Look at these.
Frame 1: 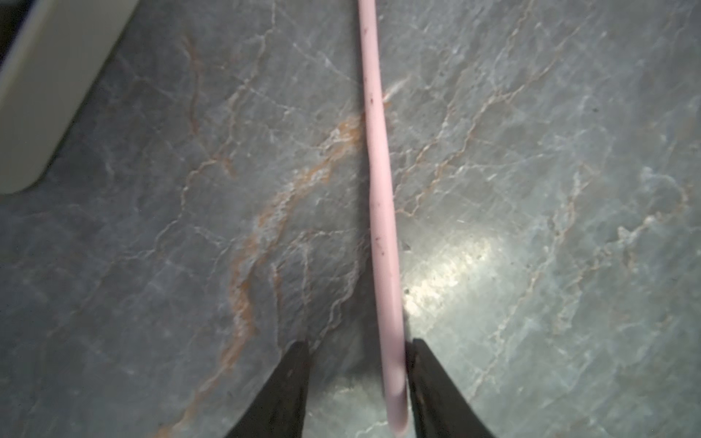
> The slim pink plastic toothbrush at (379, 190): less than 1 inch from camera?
No
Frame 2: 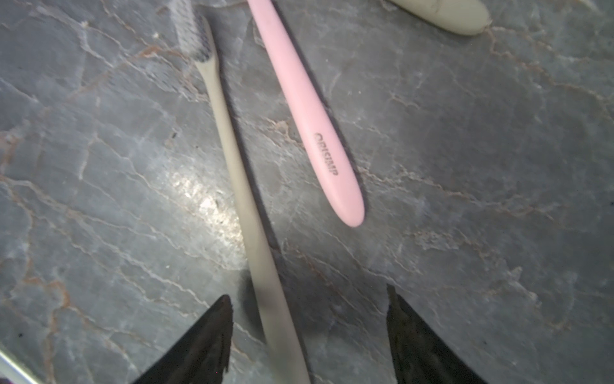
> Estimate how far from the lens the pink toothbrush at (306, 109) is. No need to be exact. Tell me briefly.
Approximately 4 inches.
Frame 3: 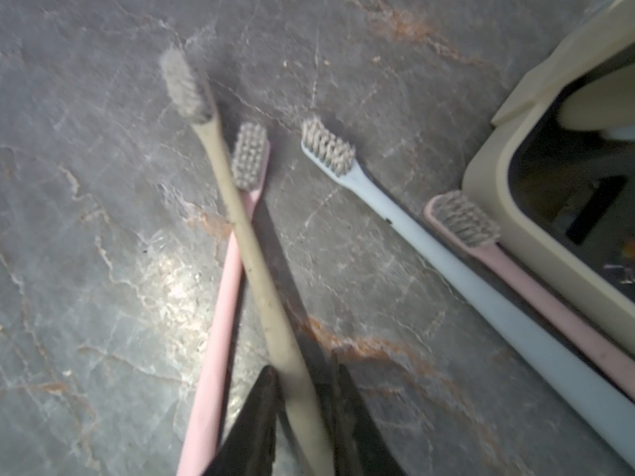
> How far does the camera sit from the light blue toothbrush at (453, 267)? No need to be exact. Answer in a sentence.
I'd estimate 4 inches.
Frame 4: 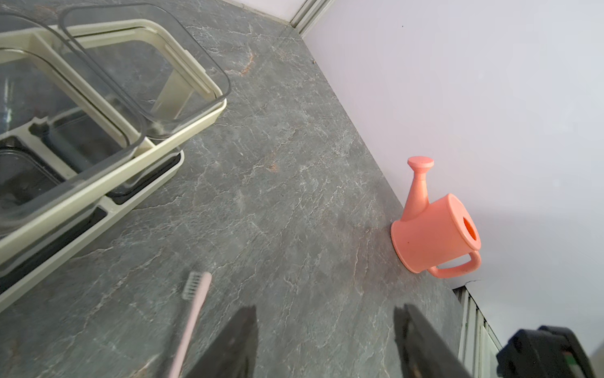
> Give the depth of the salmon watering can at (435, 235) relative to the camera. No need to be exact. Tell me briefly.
Looks like 17 inches.
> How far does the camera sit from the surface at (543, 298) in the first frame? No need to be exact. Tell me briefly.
4 inches.
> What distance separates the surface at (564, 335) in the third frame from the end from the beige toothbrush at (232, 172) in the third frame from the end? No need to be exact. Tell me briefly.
About 7 inches apart.
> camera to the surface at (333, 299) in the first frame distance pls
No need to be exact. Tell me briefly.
Depth: 4 inches.
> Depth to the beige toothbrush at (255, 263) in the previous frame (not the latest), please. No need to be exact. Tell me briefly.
Depth: 4 inches.
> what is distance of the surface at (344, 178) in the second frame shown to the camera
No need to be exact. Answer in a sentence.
The surface at (344, 178) in the second frame shown sits about 4 inches away.
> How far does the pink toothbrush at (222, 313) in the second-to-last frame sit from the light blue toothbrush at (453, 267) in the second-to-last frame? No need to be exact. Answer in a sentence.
The distance is about 3 inches.
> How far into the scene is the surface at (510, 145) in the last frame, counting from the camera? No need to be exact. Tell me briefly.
Looks like 20 inches.
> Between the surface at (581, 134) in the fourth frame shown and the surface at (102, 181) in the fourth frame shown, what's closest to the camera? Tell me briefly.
the surface at (102, 181) in the fourth frame shown
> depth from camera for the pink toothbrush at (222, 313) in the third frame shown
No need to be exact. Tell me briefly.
About 4 inches from the camera.
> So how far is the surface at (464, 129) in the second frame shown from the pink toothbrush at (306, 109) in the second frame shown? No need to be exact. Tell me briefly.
Just about 3 inches.
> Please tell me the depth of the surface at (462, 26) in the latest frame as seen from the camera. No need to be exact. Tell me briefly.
Looks like 20 inches.
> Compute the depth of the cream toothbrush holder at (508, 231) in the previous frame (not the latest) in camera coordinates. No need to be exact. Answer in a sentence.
It's 3 inches away.
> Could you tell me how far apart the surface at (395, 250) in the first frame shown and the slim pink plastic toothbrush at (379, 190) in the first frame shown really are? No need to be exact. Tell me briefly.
Around 1 inch, point to point.
